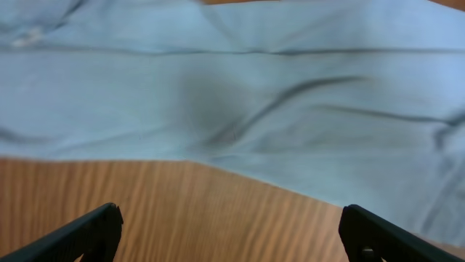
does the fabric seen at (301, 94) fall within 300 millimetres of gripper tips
yep
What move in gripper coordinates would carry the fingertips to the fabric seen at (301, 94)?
53 millimetres to the right, then 21 millimetres up, then 103 millimetres forward
